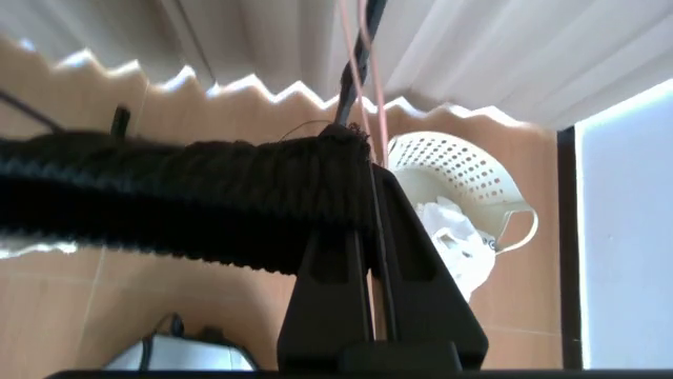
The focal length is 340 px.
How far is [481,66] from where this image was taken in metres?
1.053

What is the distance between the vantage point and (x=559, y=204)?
136.5 centimetres

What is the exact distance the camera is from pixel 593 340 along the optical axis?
114.0 cm

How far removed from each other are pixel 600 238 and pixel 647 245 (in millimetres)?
159

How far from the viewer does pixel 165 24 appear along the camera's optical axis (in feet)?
3.332

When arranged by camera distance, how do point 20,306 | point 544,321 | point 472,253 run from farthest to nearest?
point 544,321
point 20,306
point 472,253

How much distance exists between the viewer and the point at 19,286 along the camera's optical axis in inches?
42.28

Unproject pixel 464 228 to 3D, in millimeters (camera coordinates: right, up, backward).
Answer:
(353, -111, -940)

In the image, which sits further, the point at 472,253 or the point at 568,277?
the point at 568,277

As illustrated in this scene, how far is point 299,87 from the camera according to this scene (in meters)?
1.336

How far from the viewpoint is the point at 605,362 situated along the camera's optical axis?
109.7 cm

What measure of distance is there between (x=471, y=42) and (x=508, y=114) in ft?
1.712

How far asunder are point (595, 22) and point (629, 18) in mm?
67

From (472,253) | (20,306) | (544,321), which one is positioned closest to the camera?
(472,253)

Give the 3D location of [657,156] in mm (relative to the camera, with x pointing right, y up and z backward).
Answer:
(969, 97, -1020)

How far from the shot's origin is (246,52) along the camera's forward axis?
3.792 feet

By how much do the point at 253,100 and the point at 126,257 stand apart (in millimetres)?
716

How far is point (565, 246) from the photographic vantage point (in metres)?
1.310

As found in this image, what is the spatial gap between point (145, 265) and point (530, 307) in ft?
4.548

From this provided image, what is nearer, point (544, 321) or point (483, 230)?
point (483, 230)

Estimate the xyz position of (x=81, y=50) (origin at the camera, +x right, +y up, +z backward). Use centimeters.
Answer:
(-93.5, 50.8, -123.2)

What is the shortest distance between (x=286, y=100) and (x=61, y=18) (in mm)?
725
